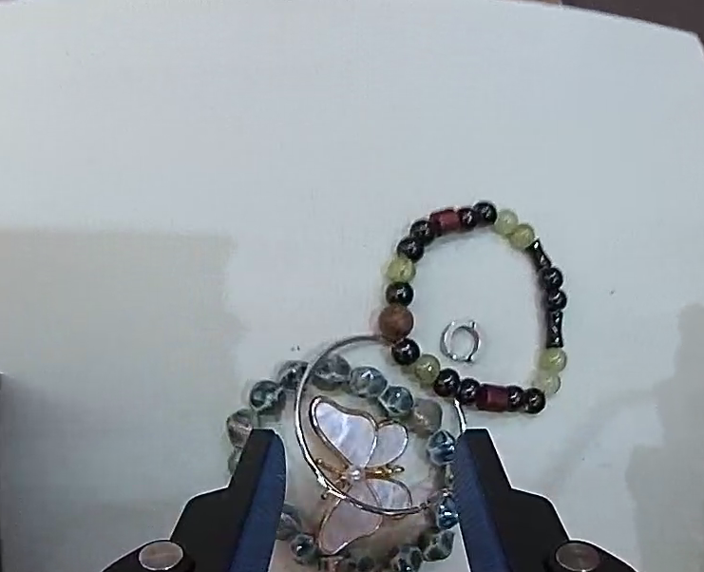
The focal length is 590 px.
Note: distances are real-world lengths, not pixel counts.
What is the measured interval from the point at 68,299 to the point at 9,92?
7.3 centimetres

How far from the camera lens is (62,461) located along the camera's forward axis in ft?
0.442

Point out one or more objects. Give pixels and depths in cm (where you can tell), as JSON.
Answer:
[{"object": "bench", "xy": [95, 166], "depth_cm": 15.7}, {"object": "butterfly bangle", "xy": [361, 475]}, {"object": "mixed bead bracelet", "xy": [551, 290]}]

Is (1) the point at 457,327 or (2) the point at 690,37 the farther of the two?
(2) the point at 690,37

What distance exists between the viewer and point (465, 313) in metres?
0.171

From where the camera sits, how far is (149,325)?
0.491ft

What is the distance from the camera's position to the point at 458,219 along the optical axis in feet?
0.567

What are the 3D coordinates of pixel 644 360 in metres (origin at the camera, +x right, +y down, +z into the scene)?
(0.099, 0.025, 0.180)

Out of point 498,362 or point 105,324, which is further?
point 498,362

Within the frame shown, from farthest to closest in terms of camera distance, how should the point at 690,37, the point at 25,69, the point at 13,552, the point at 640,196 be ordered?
1. the point at 690,37
2. the point at 640,196
3. the point at 25,69
4. the point at 13,552

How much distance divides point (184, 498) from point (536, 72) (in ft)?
0.611

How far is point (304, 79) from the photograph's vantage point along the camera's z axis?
0.590ft

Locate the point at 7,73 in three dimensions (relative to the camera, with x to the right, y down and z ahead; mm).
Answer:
(-112, -69, 157)

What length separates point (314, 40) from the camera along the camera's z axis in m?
0.185

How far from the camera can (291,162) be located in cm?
17.1

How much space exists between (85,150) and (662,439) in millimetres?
207

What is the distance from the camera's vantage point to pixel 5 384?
136 mm

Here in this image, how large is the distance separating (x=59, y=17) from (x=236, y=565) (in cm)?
17.9
